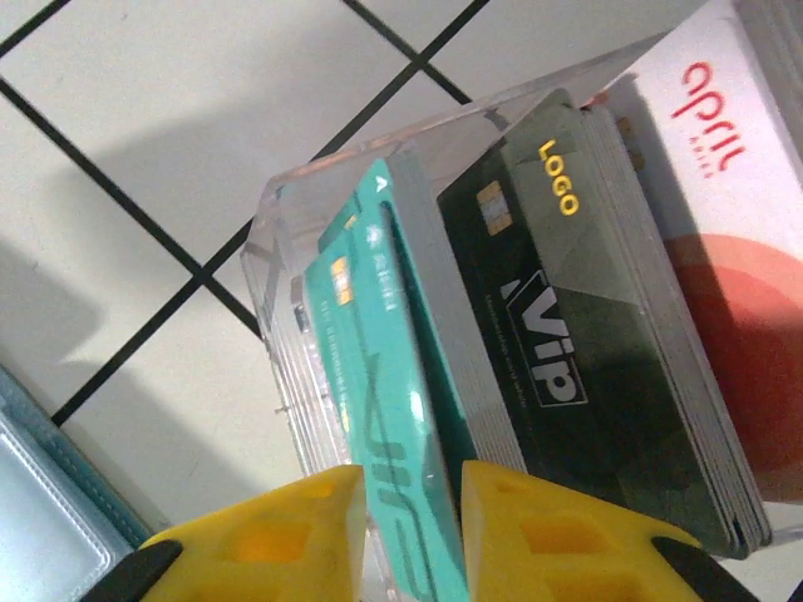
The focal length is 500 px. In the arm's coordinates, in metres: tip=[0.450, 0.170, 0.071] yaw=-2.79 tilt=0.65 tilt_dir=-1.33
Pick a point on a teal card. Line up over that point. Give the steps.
Teal card: pixel (377, 365)
Spot straight below the gripper: (408, 480)
Offset right in the picture ~ -0.006 m
Offset up in the picture ~ 0.024 m
Picture right, in the arm's axes = (cos(yaw), sin(yaw)) = (cos(-2.79), sin(-2.79)) = (-0.939, -0.344)
Picture up, in the arm's axes = (-sin(yaw), cos(yaw)) = (0.344, -0.939)
Move = offset right * picture right + offset up * picture up = -0.006 * (-0.939, -0.344) + 0.024 * (0.344, -0.939) = (0.014, -0.020) m
New position = tip + move = (0.450, 0.170) + (0.014, -0.020) = (0.464, 0.150) m
Distance to move = sqrt(0.014**2 + (-0.020)**2) = 0.024 m
Lined up to begin with (within 0.02 m)? 0.024 >= 0.02, so no
